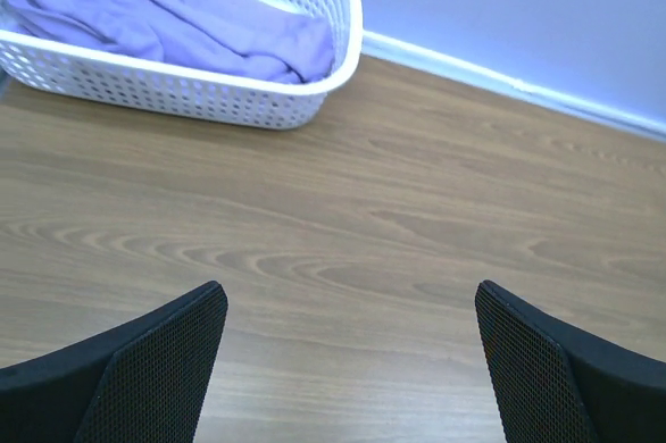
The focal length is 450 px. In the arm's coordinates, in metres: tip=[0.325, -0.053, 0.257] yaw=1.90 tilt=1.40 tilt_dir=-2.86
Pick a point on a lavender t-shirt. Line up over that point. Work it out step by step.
Lavender t-shirt: pixel (169, 23)
Where the gripper would land: (272, 401)
Offset right in the image ≈ -0.146 m
Offset up in the image ≈ 0.357 m
Image right, in the arm's axes = (cos(yaw), sin(yaw)) = (cos(1.90), sin(1.90)) = (-0.323, 0.946)
Image up, in the arm's axes = (-sin(yaw), cos(yaw)) = (-0.946, -0.323)
Move = offset right × image right + offset up × image up = -0.146 × (-0.323, 0.946) + 0.357 × (-0.946, -0.323) = (-0.291, -0.253) m
New position = tip + move = (0.325, -0.053) + (-0.291, -0.253) = (0.034, -0.306) m
Distance to move = √((-0.291)² + (-0.253)²) = 0.386 m
Lined up before the move (within 0.02 m)? 0.386 ≥ 0.02, so no
